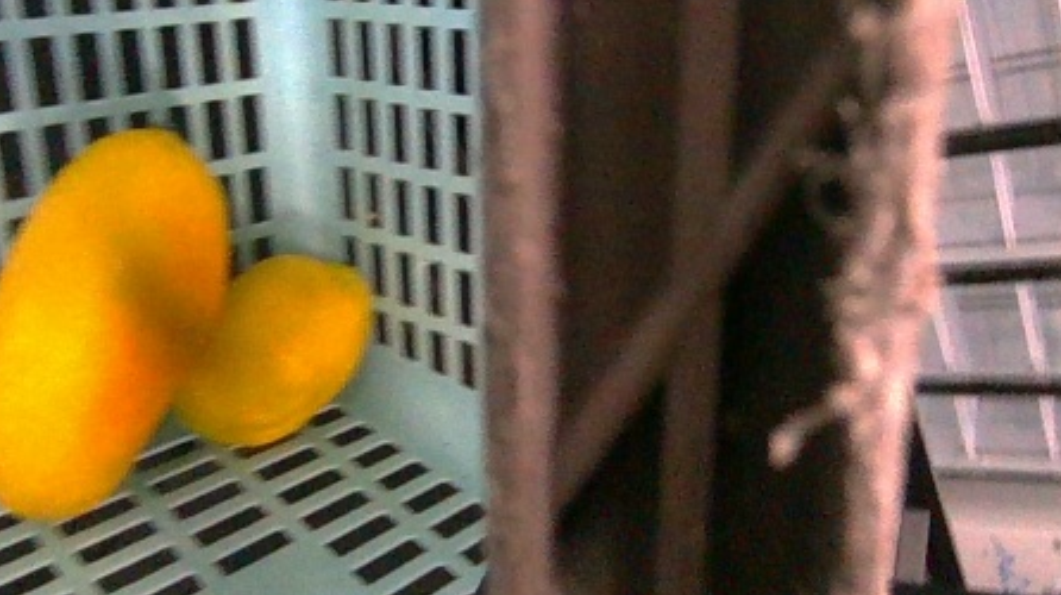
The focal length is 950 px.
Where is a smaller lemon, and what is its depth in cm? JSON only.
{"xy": [291, 334], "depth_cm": 32.9}
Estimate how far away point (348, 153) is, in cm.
34.0
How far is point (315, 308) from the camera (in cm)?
33.8
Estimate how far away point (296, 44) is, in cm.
34.0
